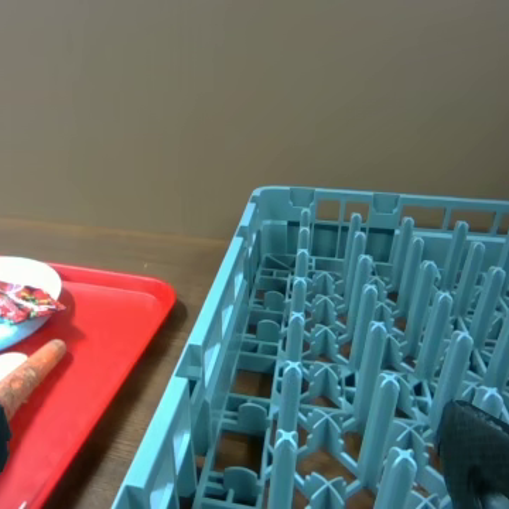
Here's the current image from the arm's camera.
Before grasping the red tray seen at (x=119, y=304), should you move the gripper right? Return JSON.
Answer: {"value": false}
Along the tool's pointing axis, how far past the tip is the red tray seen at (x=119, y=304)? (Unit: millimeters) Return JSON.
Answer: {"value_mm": 345}
